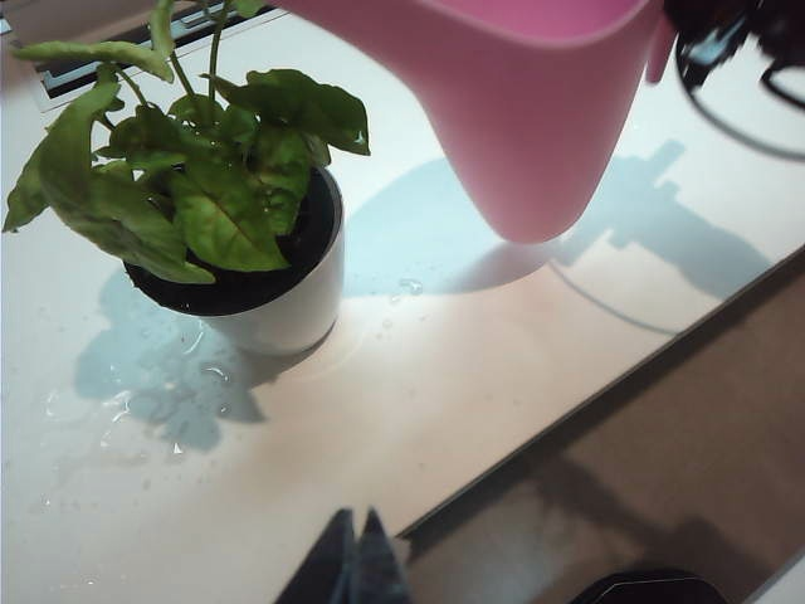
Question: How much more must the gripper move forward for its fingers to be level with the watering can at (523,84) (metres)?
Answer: 0.236 m

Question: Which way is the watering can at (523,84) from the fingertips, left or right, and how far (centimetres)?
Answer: 6.2 cm to the right

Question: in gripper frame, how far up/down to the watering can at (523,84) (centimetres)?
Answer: 3.7 cm up

